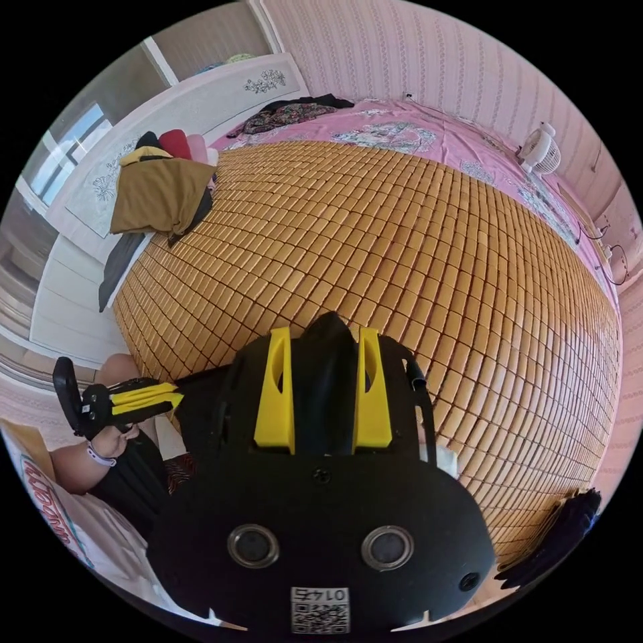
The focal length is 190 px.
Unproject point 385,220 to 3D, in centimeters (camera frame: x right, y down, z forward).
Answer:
(10.6, -18.2, 27.7)

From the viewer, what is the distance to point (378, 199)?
293 mm

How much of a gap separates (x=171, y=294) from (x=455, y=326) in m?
0.504

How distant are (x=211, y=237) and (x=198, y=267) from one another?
8.2 centimetres

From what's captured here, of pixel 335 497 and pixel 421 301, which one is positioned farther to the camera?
pixel 421 301

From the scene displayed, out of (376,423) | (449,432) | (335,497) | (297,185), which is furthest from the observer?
(297,185)

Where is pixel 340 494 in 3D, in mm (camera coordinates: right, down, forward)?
(5, 45, 39)

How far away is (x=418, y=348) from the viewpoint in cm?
21.1

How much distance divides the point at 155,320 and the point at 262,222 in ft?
0.995

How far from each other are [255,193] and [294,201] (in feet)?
0.397

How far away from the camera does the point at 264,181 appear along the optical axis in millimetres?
366

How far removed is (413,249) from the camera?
0.255m

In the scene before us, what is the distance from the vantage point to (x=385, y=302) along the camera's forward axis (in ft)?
0.784

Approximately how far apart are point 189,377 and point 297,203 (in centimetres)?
36.7

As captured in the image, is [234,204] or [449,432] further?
[234,204]

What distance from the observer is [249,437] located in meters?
0.058

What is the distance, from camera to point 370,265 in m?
0.260

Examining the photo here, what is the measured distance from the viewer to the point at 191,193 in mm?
320

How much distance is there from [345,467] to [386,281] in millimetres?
242

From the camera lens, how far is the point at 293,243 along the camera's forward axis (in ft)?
0.956

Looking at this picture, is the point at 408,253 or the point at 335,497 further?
the point at 408,253

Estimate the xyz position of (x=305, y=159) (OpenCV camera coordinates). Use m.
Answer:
(-0.047, -0.442, 0.376)

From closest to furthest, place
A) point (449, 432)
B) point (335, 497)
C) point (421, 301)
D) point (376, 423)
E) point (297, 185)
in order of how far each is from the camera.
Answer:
point (335, 497)
point (376, 423)
point (449, 432)
point (421, 301)
point (297, 185)
